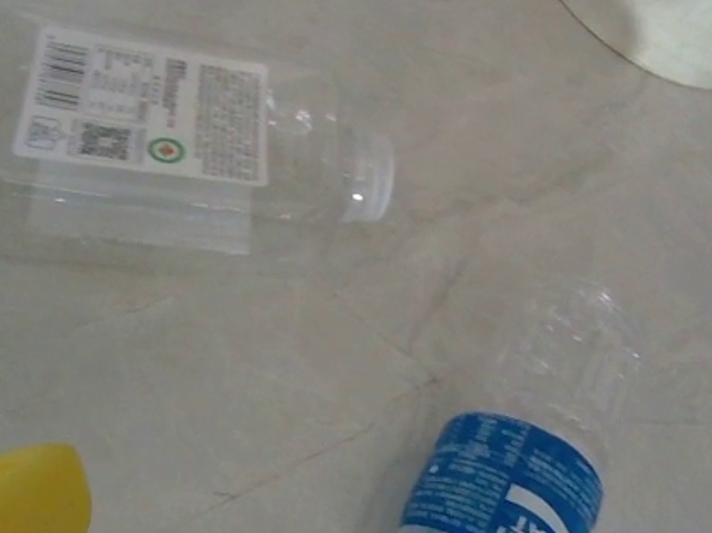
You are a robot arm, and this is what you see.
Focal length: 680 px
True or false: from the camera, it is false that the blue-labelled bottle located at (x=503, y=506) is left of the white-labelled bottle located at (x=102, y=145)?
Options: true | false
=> true
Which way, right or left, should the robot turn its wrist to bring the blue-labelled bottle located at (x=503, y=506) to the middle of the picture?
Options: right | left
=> right
